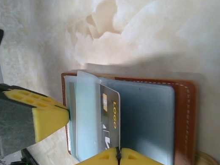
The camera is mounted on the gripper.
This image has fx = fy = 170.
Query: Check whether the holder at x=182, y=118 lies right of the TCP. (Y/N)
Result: Y
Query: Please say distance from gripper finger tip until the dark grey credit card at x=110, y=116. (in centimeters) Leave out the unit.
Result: 3.6
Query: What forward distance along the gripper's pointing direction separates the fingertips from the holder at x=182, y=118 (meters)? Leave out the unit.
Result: 0.008
